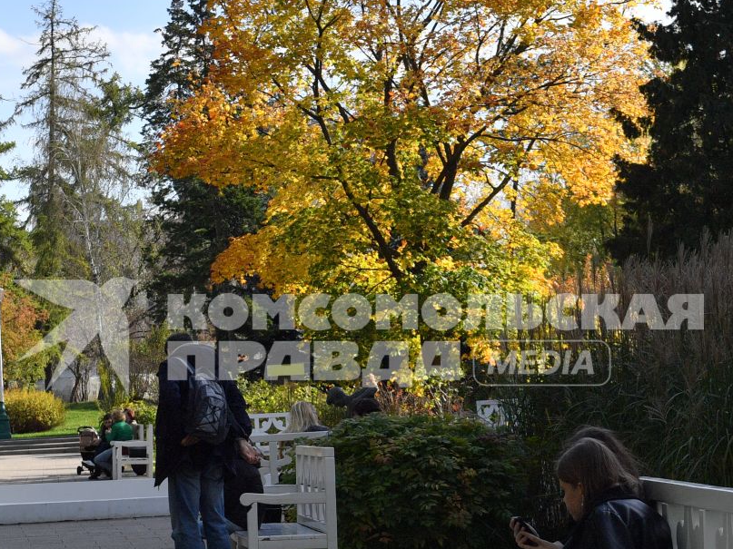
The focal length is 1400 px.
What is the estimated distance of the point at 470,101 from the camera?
18.3 metres

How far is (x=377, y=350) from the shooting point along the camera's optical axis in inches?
738

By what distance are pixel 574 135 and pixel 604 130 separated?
41 cm

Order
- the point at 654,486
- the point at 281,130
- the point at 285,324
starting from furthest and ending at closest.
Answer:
the point at 285,324, the point at 281,130, the point at 654,486

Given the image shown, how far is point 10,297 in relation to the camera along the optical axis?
1893 inches

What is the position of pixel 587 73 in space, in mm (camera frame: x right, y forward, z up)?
(2942, 18777, 2681)

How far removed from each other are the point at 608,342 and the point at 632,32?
1113 cm

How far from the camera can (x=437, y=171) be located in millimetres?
19642

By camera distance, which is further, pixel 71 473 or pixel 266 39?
pixel 71 473

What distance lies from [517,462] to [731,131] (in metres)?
15.4

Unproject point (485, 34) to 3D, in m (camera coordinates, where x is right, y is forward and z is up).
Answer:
(1.58, 18.73, 3.18)

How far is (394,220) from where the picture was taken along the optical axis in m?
17.9

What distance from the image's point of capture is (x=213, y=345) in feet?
31.4

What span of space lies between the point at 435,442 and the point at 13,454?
2455 cm

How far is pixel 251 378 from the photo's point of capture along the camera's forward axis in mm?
29255

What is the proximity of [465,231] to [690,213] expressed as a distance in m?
8.06

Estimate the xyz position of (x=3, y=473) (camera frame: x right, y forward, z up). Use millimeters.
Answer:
(-6989, 26656, -3827)

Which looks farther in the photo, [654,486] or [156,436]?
[156,436]

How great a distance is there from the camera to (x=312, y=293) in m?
19.3

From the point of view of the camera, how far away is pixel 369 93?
1836 centimetres

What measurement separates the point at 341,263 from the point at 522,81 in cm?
341

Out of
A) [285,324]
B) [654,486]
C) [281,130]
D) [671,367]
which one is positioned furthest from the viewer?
[285,324]
